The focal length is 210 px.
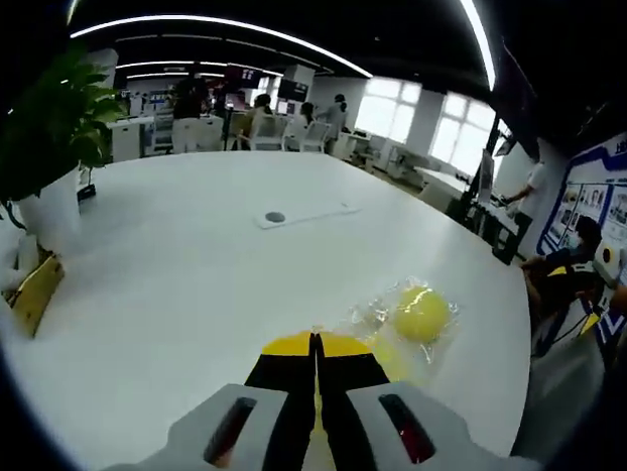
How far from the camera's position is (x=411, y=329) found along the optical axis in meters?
0.227

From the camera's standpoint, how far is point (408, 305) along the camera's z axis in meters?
0.241

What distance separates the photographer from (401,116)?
4.399 metres

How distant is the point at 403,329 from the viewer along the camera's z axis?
0.775ft

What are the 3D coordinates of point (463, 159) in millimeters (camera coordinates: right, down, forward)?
(3322, -1668, 3676)

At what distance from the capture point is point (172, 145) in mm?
2045

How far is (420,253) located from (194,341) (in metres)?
0.457

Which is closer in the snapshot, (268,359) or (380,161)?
(268,359)

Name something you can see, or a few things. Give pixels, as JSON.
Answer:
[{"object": "yellowish box", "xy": [34, 293]}, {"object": "plant", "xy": [48, 132]}, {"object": "flat cable cover", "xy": [300, 213]}]

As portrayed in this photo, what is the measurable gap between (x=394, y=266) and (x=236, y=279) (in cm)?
27.3

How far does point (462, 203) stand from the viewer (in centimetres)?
90.2

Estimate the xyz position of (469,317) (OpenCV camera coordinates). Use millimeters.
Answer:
(276, 146, 285)

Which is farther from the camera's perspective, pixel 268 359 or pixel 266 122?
pixel 266 122

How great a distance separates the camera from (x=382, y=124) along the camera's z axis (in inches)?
189.46

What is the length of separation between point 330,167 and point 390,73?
528.5cm

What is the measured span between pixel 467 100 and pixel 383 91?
224.7 cm

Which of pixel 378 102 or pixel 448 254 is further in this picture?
pixel 378 102

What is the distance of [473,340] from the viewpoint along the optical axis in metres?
0.240
